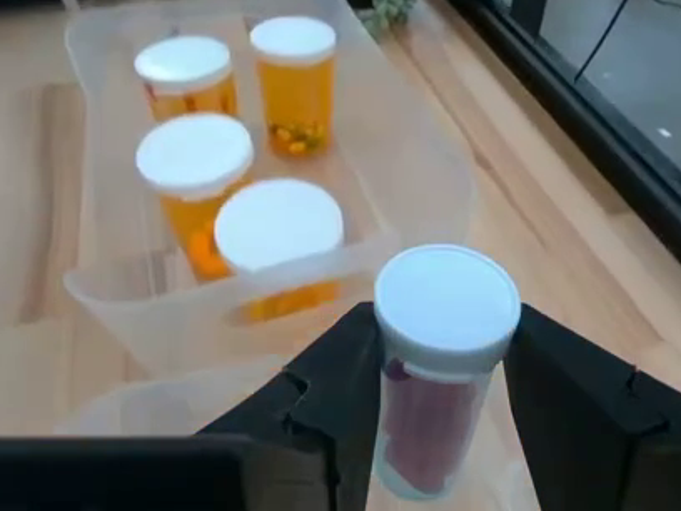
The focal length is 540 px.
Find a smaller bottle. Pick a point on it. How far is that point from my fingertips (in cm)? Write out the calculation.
Where the fingertips would meet: at (448, 322), depth ≈ 10.9 cm
Smaller bottle: at (184, 65), depth ≈ 25.7 cm
Ahead = object depth - fingertip depth = 25.7 - 10.9 = 14.8 cm
Right of the fingertips ≈ -11.1 cm
Down from the fingertips ≈ -9.7 cm
Distance = sqrt(ahead^2 + right^2 + down^2) = sqrt(14.8^2 + (-11.1)^2 + (-9.7)^2) = 20.9 cm
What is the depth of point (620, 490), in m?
0.063
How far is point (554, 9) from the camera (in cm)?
231.9
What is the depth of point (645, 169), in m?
0.309
